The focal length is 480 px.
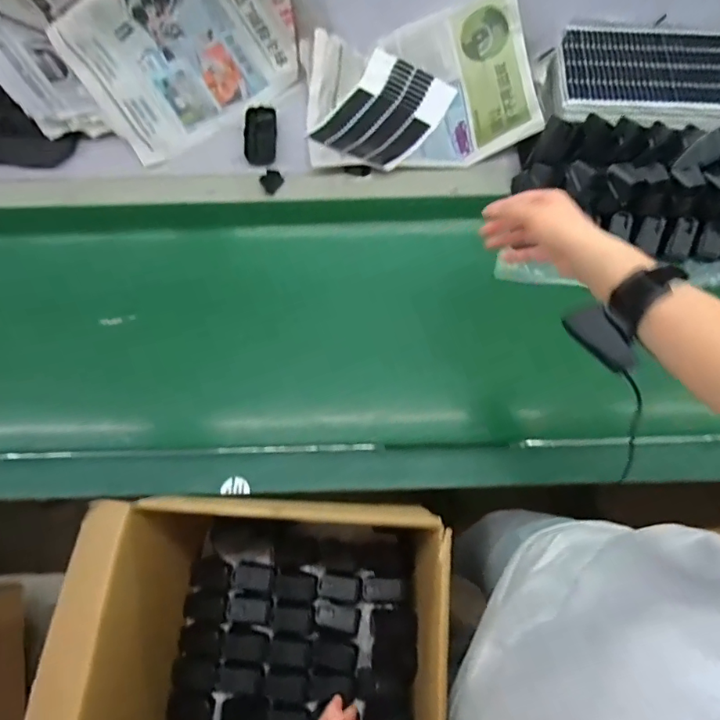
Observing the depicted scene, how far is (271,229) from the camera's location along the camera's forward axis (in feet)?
2.580

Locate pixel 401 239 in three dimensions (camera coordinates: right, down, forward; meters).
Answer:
(0.069, -0.203, 0.804)

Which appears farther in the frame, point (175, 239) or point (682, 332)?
point (175, 239)

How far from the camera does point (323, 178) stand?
30.59 inches

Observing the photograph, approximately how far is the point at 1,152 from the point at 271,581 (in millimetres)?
807

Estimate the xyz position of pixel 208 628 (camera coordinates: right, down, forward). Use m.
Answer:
(-0.231, 0.408, 0.727)

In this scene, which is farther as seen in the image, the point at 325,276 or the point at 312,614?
the point at 325,276

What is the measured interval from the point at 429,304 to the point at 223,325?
34.7 centimetres

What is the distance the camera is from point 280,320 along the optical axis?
81.9cm

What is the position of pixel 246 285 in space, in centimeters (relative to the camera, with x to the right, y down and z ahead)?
(-18.7, -12.4, 79.0)

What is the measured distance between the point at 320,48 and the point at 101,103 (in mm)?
367

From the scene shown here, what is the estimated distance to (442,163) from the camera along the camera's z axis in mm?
788

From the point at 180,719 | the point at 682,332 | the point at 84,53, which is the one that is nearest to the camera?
the point at 682,332

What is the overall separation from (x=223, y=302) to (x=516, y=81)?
59.9 cm

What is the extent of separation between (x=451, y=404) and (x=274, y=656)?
18.86 inches

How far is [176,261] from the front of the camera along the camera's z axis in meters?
0.730

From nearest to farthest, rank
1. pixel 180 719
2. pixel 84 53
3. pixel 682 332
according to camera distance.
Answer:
pixel 682 332
pixel 180 719
pixel 84 53

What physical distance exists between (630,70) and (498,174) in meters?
0.286

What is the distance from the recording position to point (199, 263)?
0.750 meters

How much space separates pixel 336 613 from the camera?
72.3 centimetres

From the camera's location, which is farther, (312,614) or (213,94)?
(213,94)

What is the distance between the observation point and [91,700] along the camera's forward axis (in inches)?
19.42

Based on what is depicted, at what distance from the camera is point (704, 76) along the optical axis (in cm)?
79.9
